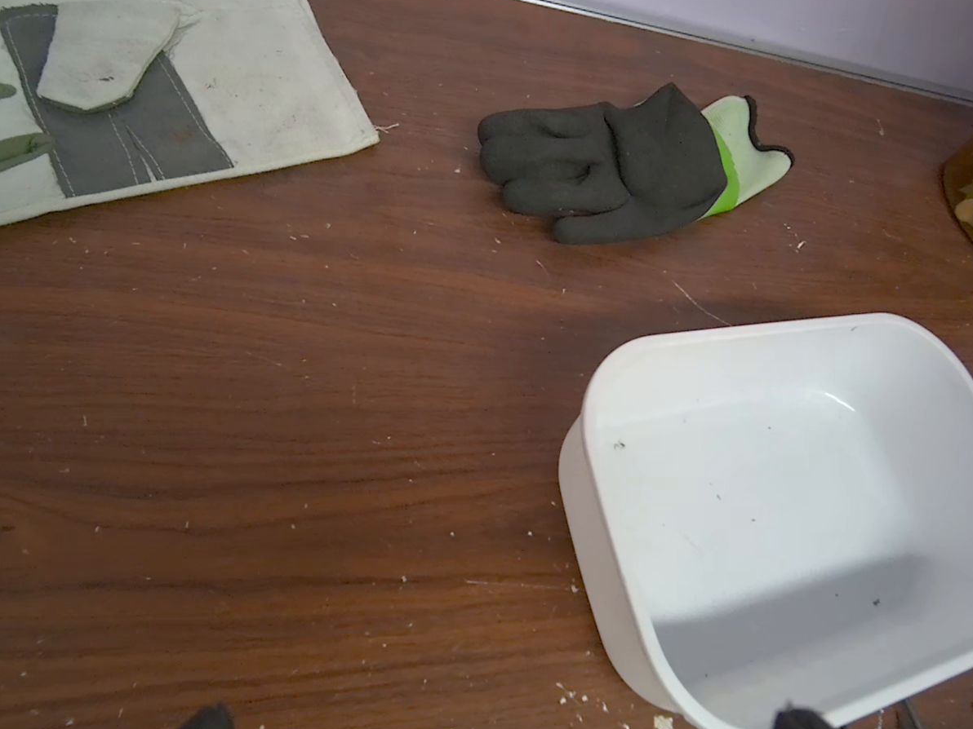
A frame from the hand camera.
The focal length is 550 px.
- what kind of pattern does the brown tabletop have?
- wood grain
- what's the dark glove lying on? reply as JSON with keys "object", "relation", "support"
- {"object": "dark glove", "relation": "on", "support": "brown table"}
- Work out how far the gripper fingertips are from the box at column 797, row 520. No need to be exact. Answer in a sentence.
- From the end effector fingertips to the box at column 797, row 520 it is 28 centimetres.
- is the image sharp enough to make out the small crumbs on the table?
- yes, reasonably sharp
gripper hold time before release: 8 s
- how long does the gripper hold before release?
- 8 s
